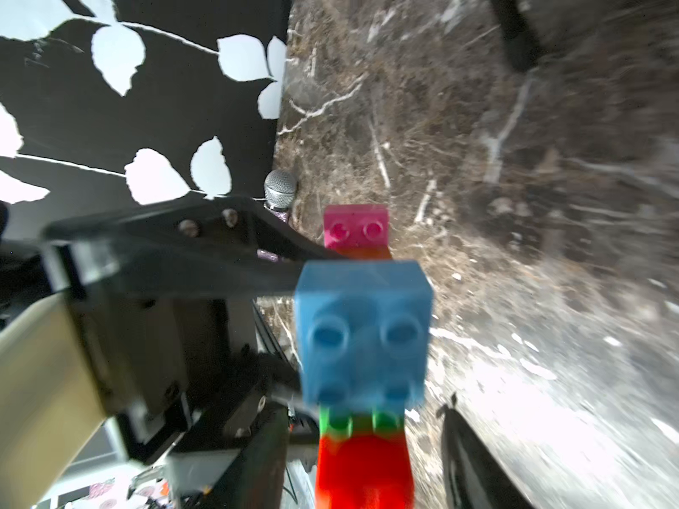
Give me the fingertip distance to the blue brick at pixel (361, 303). Looks like 4.9 cm.
